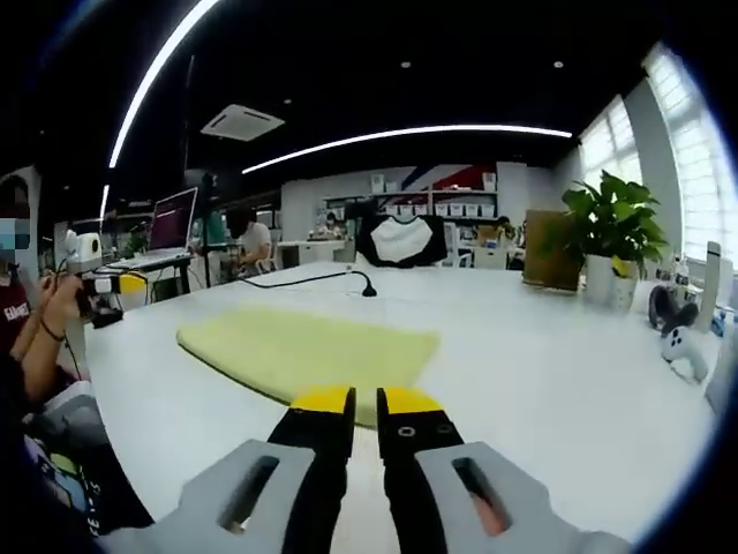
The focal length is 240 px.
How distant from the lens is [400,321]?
42.9 cm

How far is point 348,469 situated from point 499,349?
264 millimetres

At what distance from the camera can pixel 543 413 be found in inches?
6.14

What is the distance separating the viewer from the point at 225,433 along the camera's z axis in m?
0.152

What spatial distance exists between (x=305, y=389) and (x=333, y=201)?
5.990 metres

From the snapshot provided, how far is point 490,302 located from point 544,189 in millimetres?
5154

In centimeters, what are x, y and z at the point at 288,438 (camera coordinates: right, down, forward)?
(-2.5, 5.2, 6.3)

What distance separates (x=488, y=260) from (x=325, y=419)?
2.920m

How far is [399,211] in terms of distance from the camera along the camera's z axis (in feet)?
17.257

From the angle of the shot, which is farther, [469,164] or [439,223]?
[469,164]

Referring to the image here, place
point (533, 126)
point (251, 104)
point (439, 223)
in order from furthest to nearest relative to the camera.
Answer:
point (533, 126), point (251, 104), point (439, 223)

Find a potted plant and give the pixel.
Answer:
(605, 237)

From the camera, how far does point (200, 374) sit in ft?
0.765

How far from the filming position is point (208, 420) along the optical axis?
0.528ft

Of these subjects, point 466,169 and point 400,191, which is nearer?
point 466,169

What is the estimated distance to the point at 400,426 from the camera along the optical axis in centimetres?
7.4

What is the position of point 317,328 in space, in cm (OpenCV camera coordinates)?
(-7.9, 8.5, 38.9)

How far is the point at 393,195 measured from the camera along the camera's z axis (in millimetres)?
5280
